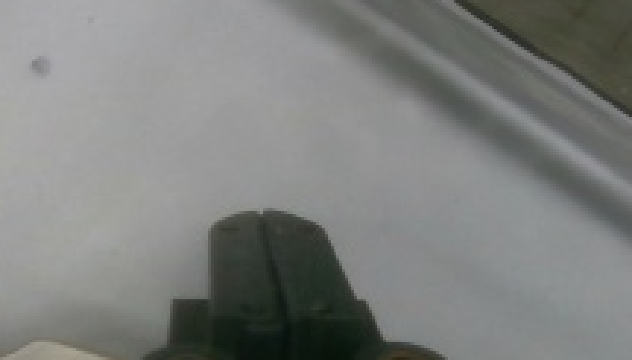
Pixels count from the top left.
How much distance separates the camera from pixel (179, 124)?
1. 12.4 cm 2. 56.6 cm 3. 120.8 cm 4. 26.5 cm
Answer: 1
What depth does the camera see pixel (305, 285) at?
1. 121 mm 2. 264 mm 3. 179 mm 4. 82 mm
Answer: 4
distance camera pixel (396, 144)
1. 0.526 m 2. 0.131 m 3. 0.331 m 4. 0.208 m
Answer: 2
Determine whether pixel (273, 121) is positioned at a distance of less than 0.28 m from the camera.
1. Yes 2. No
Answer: 1
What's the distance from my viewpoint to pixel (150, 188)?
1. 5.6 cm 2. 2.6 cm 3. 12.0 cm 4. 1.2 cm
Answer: 3
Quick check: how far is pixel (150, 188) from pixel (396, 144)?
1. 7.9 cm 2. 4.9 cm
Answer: 2
